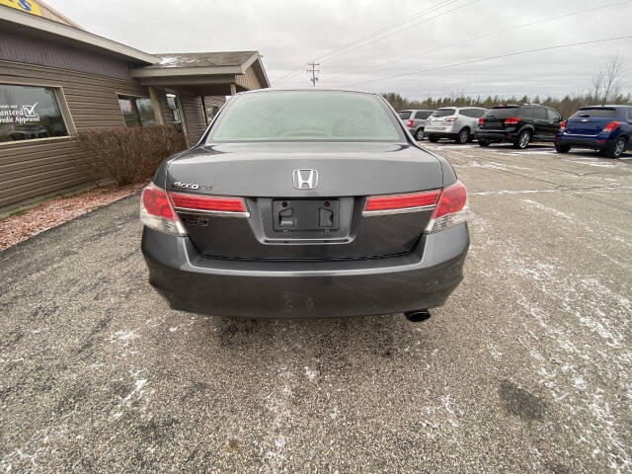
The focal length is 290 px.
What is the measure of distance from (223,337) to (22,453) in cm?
103

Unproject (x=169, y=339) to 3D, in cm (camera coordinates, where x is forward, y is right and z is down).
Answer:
(201, -102, 71)

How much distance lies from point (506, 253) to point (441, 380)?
220 centimetres

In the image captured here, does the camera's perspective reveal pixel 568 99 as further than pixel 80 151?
Yes

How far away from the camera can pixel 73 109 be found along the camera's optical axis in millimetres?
6957

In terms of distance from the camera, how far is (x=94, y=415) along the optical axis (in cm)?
149

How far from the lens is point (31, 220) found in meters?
4.80

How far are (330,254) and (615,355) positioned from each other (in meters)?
2.01

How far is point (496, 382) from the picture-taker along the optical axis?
1.67m

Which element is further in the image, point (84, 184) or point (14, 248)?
point (84, 184)

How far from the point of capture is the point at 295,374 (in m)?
1.73

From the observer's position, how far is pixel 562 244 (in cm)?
346

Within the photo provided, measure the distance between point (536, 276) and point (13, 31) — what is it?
936cm

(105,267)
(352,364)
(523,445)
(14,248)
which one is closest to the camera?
(523,445)

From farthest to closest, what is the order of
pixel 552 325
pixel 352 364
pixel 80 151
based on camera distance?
pixel 80 151, pixel 552 325, pixel 352 364

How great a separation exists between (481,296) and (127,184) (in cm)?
737

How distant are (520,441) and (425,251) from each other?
3.25 ft

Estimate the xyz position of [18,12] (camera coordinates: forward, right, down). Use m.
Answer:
(5.12, -5.26, -3.97)

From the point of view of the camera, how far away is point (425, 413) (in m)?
1.50

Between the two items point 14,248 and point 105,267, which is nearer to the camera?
point 105,267

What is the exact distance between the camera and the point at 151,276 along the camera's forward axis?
1.54m

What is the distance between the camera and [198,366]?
178 centimetres

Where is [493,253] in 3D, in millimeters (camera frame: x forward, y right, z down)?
(3256, 1993, 183)
